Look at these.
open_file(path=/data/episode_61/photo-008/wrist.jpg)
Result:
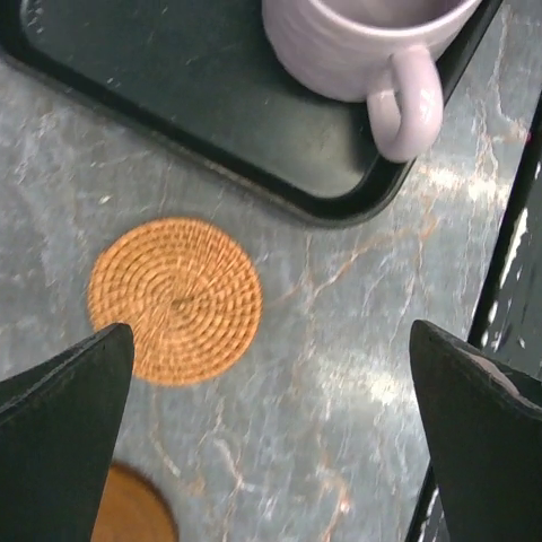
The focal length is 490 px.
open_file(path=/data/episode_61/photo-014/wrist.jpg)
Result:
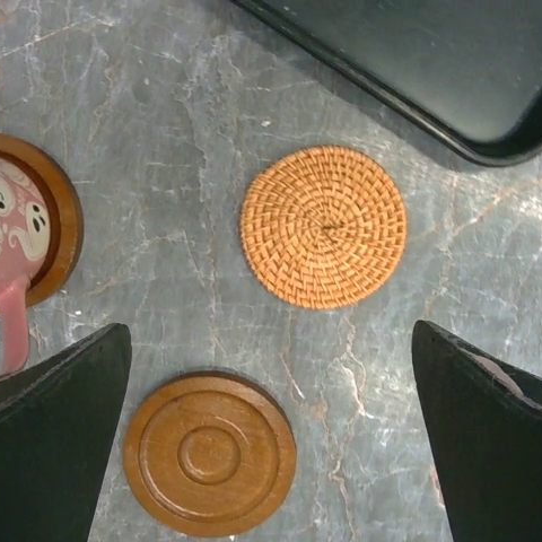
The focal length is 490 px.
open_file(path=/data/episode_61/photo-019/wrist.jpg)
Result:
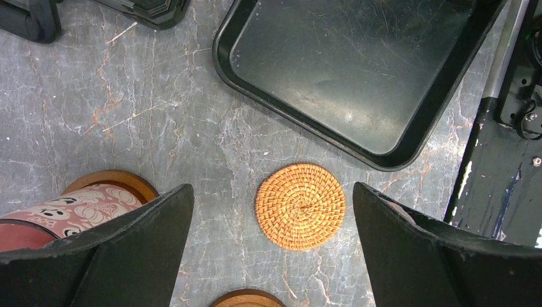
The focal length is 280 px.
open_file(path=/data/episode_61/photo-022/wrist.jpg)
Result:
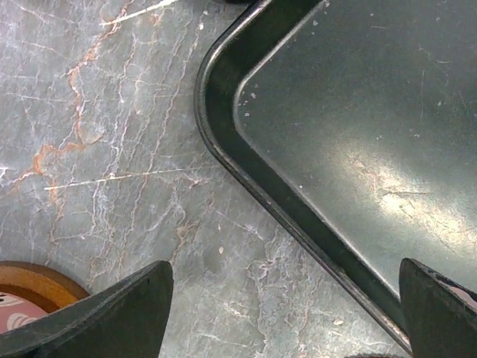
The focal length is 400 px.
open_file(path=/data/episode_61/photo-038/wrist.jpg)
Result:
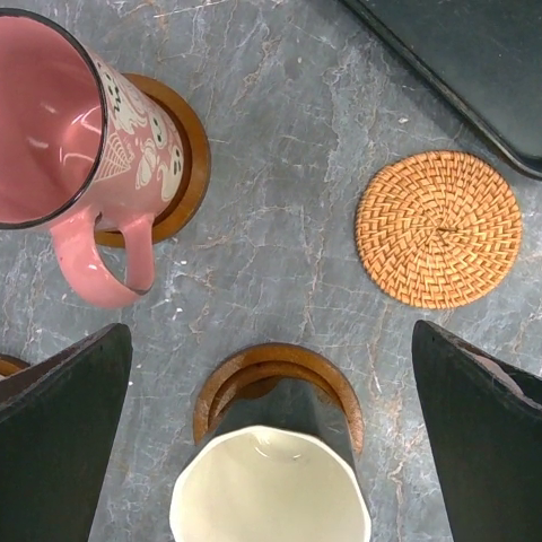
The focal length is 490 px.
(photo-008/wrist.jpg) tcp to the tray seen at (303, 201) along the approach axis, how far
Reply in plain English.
The forward offset of the tray seen at (303, 201) from the gripper's fingertips along the gripper's axis is 11.8 cm.

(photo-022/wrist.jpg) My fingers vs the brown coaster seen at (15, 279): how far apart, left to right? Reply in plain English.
To be in line with the brown coaster seen at (15, 279), the fingertips should slide 13.8 cm left.

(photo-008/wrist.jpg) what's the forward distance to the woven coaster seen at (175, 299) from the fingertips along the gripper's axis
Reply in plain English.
Ignoring sideways offset, the woven coaster seen at (175, 299) is ahead of the fingertips along the gripper's axis by 8.5 cm.

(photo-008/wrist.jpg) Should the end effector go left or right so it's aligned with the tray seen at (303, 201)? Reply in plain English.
To line up with the tray seen at (303, 201), the gripper must shift right.

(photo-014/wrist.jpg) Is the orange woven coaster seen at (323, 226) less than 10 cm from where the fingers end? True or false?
False.

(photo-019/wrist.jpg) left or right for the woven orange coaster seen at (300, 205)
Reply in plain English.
The woven orange coaster seen at (300, 205) is positioned to the gripper's right.

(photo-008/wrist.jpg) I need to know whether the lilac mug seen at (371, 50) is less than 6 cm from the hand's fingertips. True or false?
False.

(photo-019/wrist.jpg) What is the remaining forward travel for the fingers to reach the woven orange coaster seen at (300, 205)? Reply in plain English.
The fingertips would come level with the woven orange coaster seen at (300, 205) after a forward move of 6.8 cm.

